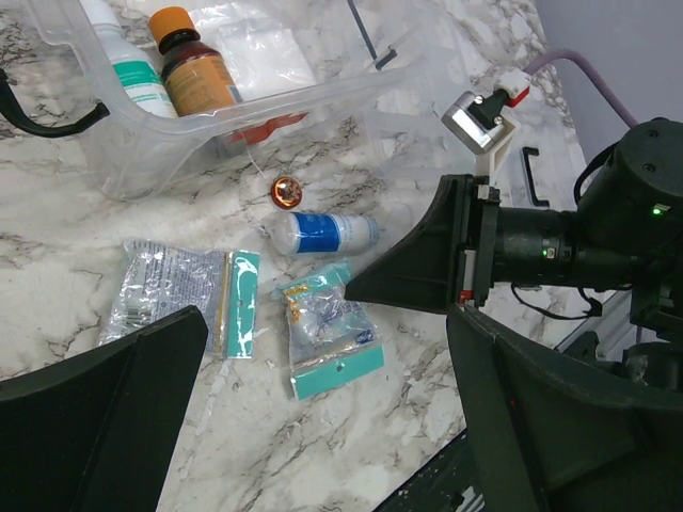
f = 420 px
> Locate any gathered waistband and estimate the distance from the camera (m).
The camera can't see the gathered waistband from here.
> Can you see a white bottle?
Yes.
> Tell me: pixel x=299, y=24 or the silver-and-teal packet located at x=187, y=294, which is nearer the camera?
The silver-and-teal packet located at x=187, y=294.
> Depth to pixel x=358, y=157, please. In m, please. No need to be exact.
About 0.40m.
> Does the photo show a brown bottle?
Yes.
